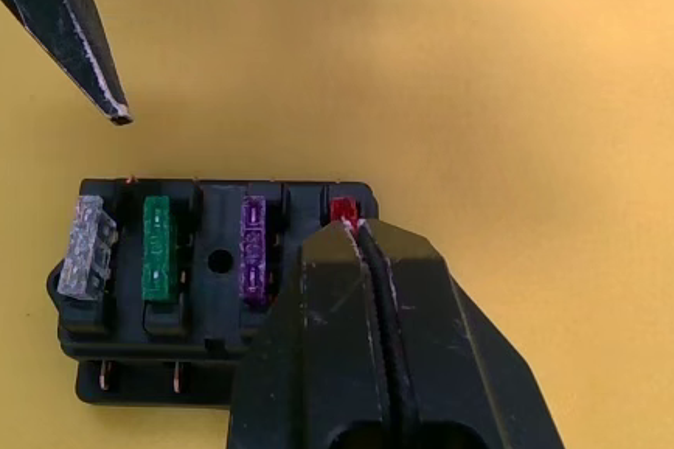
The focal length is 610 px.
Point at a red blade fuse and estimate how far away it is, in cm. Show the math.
Position in the image: (252, 208)
Opposite edges: (253, 196), (253, 305)
Size in pixels = 305 − 196 = 109 px
Physical size ≈ 2.4 cm
Distance = focal length × physical size ÷ size in pixels = 610 × 2.4 ÷ 109 = 13.4 cm
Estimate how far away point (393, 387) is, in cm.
6.3
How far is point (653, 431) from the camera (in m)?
0.13
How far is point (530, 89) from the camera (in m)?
0.16
